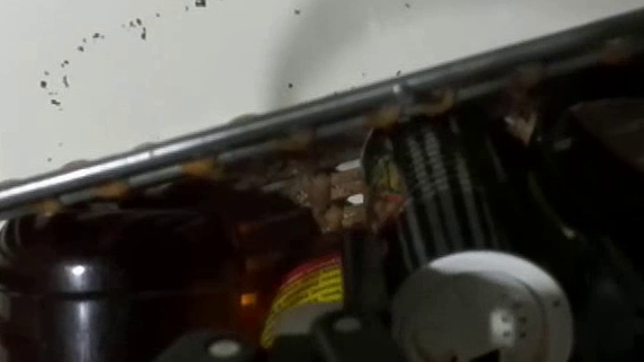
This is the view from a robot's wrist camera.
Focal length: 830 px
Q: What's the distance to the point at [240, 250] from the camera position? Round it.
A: 23 cm
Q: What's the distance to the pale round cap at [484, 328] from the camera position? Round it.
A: 17 cm
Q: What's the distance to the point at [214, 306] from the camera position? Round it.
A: 22 cm
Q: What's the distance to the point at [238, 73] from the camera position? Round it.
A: 25 cm
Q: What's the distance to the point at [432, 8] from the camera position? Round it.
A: 24 cm
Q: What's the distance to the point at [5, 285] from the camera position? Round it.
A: 21 cm
